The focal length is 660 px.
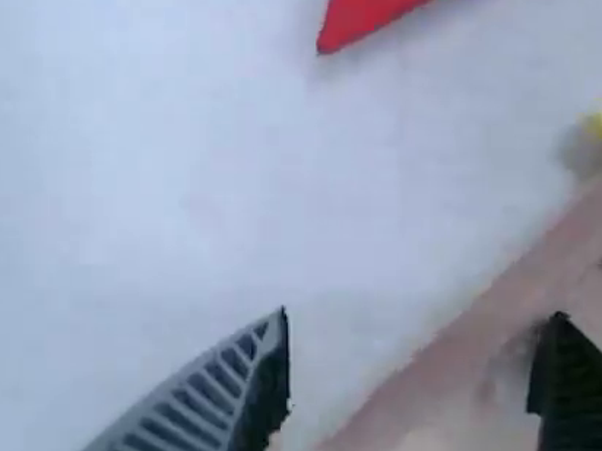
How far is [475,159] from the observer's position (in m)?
0.114

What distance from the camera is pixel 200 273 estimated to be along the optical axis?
0.126 metres

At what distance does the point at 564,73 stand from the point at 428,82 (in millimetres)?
23

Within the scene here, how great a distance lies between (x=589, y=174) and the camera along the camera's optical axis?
112 millimetres

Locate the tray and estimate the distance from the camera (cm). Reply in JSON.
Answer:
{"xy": [490, 340], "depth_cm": 11.8}

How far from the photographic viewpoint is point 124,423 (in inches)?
3.76

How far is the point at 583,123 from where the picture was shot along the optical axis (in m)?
0.110

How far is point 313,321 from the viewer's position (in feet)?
0.411

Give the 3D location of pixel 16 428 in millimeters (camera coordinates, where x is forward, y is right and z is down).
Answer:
(140, -59, 42)

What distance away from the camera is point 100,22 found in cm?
11.9

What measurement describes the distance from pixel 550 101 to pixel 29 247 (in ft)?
0.328

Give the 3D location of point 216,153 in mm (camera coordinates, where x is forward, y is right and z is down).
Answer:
(121, -15, -13)

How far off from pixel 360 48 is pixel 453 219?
0.113ft

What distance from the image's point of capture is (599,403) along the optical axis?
0.097 meters

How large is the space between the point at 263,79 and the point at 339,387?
0.196 ft
